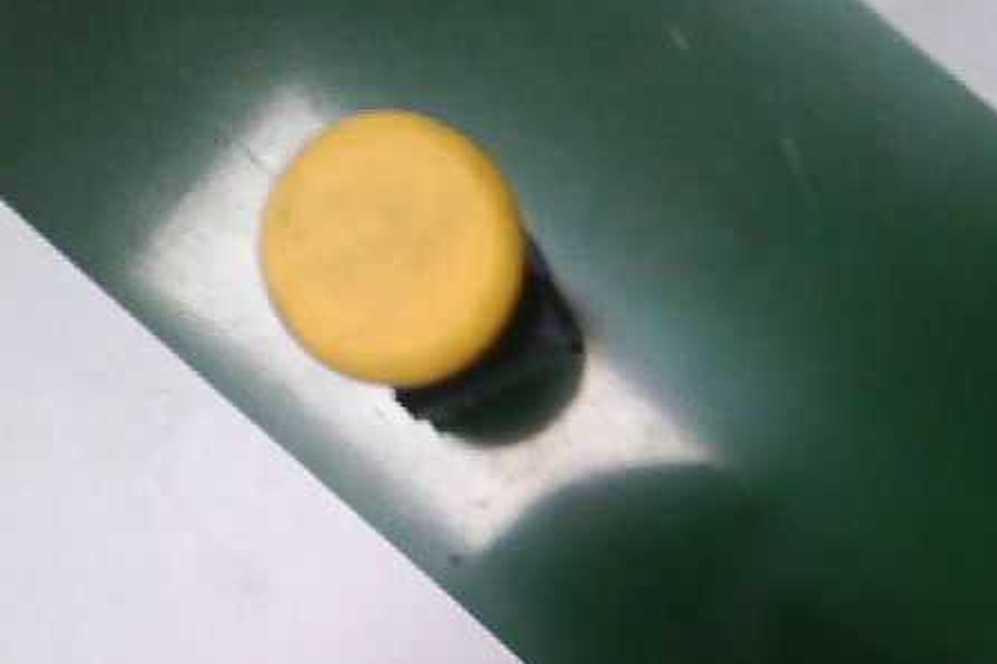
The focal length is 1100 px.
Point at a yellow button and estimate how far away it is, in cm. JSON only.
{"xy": [394, 240], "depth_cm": 17.3}
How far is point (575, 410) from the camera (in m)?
0.227
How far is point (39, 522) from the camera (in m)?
0.305
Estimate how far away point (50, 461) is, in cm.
30.5
